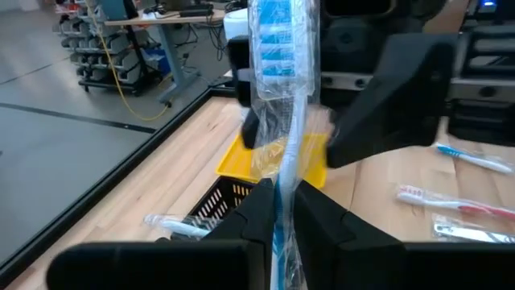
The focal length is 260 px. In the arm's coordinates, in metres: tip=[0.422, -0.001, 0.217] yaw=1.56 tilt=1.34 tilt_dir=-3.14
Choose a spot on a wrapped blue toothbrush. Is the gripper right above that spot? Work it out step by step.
Wrapped blue toothbrush: pixel (278, 72)
Spot straight below the gripper: (283, 192)
Offset right in the picture: about 0.001 m
Offset up in the picture: about 0.017 m
Picture right, in the arm's axes = (cos(yaw), sin(yaw)) = (cos(1.56), sin(1.56)) = (0.011, 1.000)
Picture up, in the arm's axes = (-sin(yaw), cos(yaw)) = (-1.000, 0.011)
Move = offset right * picture right + offset up * picture up = 0.001 * (0.011, 1.000) + 0.017 * (-1.000, 0.011) = (-0.017, 0.001) m
Target = tip + move = (0.422, -0.001) + (-0.017, 0.001) = (0.405, 0.000) m
Distance to move = sqrt((-0.017)^2 + 0.001^2) = 0.017 m
Lined up (within 0.02 m)? 0.017 < 0.02, so yes
